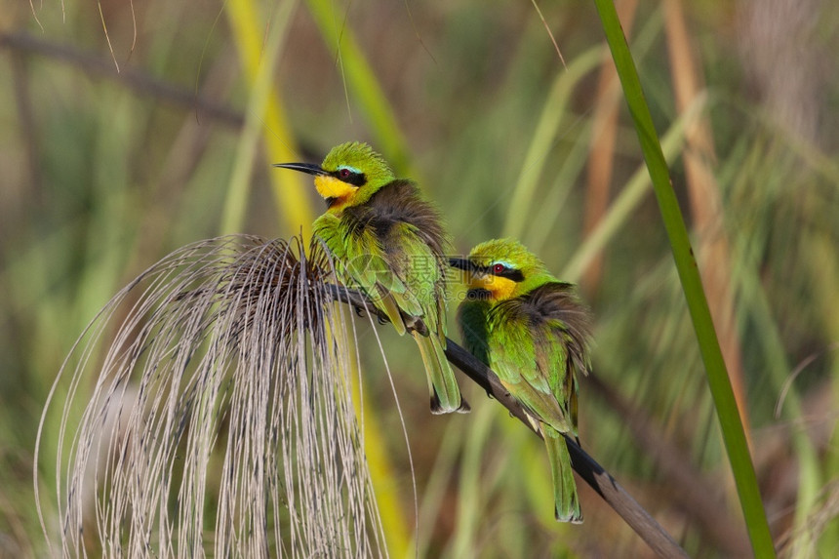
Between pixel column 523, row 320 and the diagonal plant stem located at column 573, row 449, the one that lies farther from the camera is pixel column 523, row 320.
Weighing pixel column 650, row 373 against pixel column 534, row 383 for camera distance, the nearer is pixel column 534, row 383.
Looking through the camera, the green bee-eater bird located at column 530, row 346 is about 671 millimeters away.
